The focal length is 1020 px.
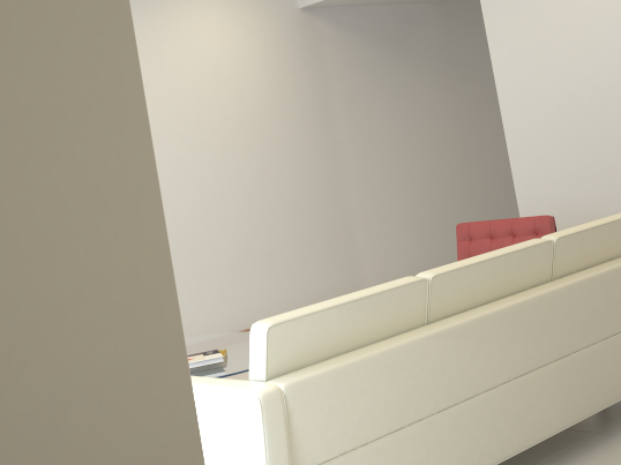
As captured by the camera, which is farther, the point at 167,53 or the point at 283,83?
the point at 283,83

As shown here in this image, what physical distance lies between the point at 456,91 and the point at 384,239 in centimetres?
192

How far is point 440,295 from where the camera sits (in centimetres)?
381

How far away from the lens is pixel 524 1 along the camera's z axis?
7551 mm

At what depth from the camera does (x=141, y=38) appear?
8.01 metres

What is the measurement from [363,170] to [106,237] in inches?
338

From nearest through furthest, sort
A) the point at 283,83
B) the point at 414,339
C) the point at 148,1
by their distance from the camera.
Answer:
the point at 414,339 < the point at 148,1 < the point at 283,83

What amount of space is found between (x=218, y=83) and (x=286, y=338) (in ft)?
18.0

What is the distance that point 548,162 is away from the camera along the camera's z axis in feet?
25.2

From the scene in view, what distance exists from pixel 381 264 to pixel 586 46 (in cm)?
318

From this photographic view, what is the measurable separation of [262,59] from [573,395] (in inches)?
205

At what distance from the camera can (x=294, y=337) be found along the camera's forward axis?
3.33 metres

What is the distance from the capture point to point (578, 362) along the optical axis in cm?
434

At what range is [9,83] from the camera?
0.99 meters

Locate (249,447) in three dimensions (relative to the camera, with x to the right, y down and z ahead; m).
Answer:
(-0.19, 0.65, 3.21)

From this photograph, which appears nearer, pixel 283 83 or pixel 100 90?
pixel 100 90

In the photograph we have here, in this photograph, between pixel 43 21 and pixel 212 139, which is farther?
pixel 212 139

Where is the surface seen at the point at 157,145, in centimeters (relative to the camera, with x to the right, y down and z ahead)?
(-122, -69, 807)

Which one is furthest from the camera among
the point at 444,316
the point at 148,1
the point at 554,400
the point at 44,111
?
the point at 148,1

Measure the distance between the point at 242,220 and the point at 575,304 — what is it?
15.2 ft

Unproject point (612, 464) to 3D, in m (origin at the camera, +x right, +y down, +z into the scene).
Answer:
(1.20, 0.91, 4.30)

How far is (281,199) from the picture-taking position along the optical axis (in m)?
8.91

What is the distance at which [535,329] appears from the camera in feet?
13.4
